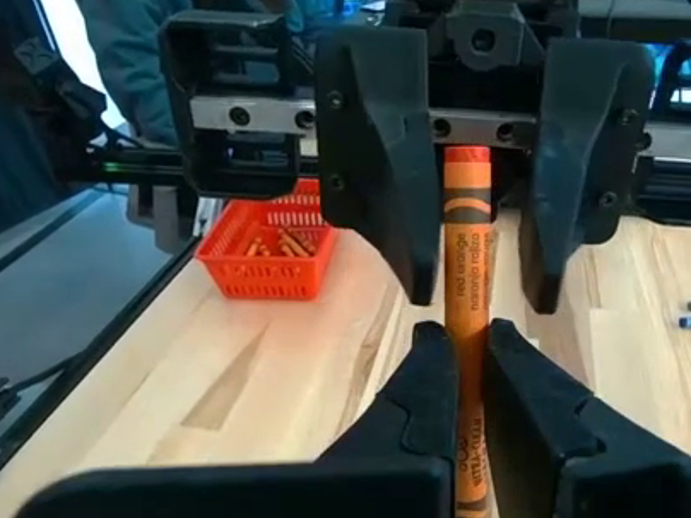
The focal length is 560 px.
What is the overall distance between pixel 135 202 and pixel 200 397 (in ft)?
3.603

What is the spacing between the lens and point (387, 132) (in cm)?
12.8

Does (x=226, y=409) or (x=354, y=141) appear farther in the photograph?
(x=226, y=409)

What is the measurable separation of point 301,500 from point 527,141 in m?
0.147

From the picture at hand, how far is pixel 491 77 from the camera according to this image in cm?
16.3

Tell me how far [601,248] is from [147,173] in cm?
58.3

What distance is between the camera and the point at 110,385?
46.9cm

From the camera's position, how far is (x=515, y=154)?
0.551 feet

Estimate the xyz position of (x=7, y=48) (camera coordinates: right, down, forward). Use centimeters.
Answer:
(-42.7, -27.0, 77.0)

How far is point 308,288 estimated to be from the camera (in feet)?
1.706

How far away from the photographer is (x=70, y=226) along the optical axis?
2474mm

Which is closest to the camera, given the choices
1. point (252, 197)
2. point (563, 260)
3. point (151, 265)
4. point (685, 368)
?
point (563, 260)

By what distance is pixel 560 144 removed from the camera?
0.124 m

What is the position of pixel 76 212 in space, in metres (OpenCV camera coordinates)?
(-1.148, -0.201, 2.575)

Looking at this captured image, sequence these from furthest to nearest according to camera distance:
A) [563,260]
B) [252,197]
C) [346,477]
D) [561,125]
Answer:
[252,197] > [561,125] > [563,260] > [346,477]

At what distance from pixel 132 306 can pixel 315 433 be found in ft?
0.800

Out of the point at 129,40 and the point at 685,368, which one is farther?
the point at 129,40

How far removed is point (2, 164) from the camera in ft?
7.755

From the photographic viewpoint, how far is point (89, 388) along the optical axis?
0.468 meters

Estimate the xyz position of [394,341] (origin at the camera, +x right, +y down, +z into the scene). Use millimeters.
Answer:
(43, 70, 472)

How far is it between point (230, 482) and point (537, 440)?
0.042 meters

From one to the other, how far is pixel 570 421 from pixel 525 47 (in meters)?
0.131

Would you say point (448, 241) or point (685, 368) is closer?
point (448, 241)
